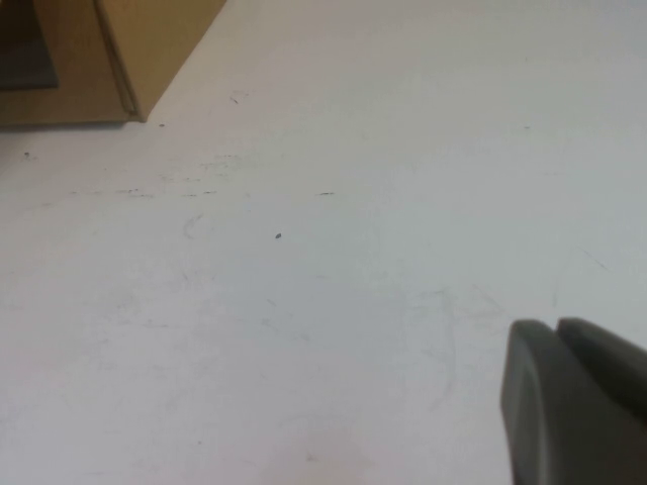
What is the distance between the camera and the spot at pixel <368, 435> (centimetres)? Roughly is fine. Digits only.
24
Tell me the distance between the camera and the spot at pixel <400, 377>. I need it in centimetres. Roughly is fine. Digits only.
26
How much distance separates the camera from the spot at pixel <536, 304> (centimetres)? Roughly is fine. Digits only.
29
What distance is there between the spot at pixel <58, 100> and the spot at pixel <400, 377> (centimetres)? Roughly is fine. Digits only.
34
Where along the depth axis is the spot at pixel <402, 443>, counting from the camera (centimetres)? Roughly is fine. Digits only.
24
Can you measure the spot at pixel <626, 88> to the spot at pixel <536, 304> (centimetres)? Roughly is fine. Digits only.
23
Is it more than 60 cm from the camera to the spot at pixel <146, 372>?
no
